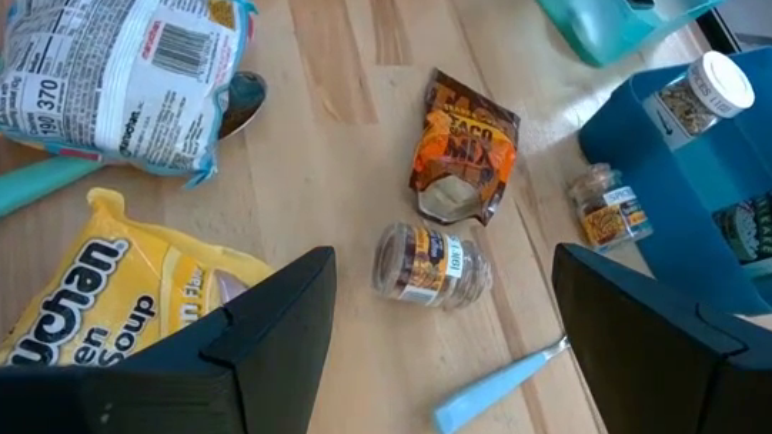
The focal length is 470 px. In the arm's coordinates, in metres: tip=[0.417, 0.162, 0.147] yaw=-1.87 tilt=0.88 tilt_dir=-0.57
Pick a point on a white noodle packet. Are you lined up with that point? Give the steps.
White noodle packet: pixel (120, 59)
Where the gripper would land if it went straight down: (338, 356)
Offset right in the picture ≈ -0.118 m
Offset up in the picture ≈ 0.110 m
Picture right, in the arm's axes = (cos(yaw), sin(yaw)) = (cos(-1.87), sin(-1.87)) = (-0.295, -0.956)
Picture up, in the arm's axes = (-sin(yaw), cos(yaw)) = (0.956, -0.295)
Move = offset right × picture right + offset up × picture up = -0.118 × (-0.295, -0.956) + 0.110 × (0.956, -0.295) = (0.140, 0.080) m
Goal = tip + move = (0.417, 0.162) + (0.140, 0.080) = (0.557, 0.242) m
Distance to move = √(0.140² + 0.080²) = 0.161 m
Lined up (within 0.02 m)? 0.161 ≥ 0.02, so no
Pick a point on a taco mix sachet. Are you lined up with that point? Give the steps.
Taco mix sachet: pixel (455, 152)
Where the gripper would land if it went straight down: (338, 356)
Offset right in the picture ≈ 0.061 m
Offset up in the picture ≈ 0.124 m
Picture right, in the arm's axes = (cos(yaw), sin(yaw)) = (cos(-1.87), sin(-1.87)) = (-0.295, -0.956)
Picture up, in the arm's axes = (-sin(yaw), cos(yaw)) = (0.956, -0.295)
Move = offset right × picture right + offset up × picture up = 0.061 × (-0.295, -0.956) + 0.124 × (0.956, -0.295) = (0.101, -0.095) m
Goal = tip + move = (0.417, 0.162) + (0.101, -0.095) = (0.518, 0.067) m
Distance to move = √(0.101² + (-0.095)²) = 0.139 m
Lined up (within 0.02 m)? 0.139 ≥ 0.02, so no
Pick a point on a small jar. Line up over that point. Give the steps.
Small jar: pixel (431, 266)
Where the gripper would land if it went straight down: (338, 356)
Offset right in the picture ≈ 0.039 m
Offset up in the picture ≈ 0.041 m
Picture right, in the arm's axes = (cos(yaw), sin(yaw)) = (cos(-1.87), sin(-1.87)) = (-0.295, -0.956)
Picture up, in the arm's axes = (-sin(yaw), cos(yaw)) = (0.956, -0.295)
Move = offset right × picture right + offset up × picture up = 0.039 × (-0.295, -0.956) + 0.041 × (0.956, -0.295) = (0.028, -0.049) m
Goal = tip + move = (0.417, 0.162) + (0.028, -0.049) = (0.445, 0.113) m
Distance to move = √(0.028² + (-0.049)²) = 0.056 m
Lined up before the move (within 0.02 m)? 0.056 ≥ 0.02, so no
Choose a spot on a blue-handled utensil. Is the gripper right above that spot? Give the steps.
Blue-handled utensil: pixel (500, 383)
Where the gripper would land if it went straight down: (338, 356)
Offset right in the picture ≈ 0.092 m
Offset up in the picture ≈ -0.010 m
Picture right, in the arm's axes = (cos(yaw), sin(yaw)) = (cos(-1.87), sin(-1.87)) = (-0.295, -0.956)
Picture up, in the arm's axes = (-sin(yaw), cos(yaw)) = (0.956, -0.295)
Move = offset right × picture right + offset up × picture up = 0.092 × (-0.295, -0.956) + (-0.010) × (0.956, -0.295) = (-0.037, -0.085) m
Goal = tip + move = (0.417, 0.162) + (-0.037, -0.085) = (0.380, 0.077) m
Distance to move = √((-0.037)² + (-0.085)²) = 0.093 m
Lined up (within 0.02 m)? 0.093 ≥ 0.02, so no
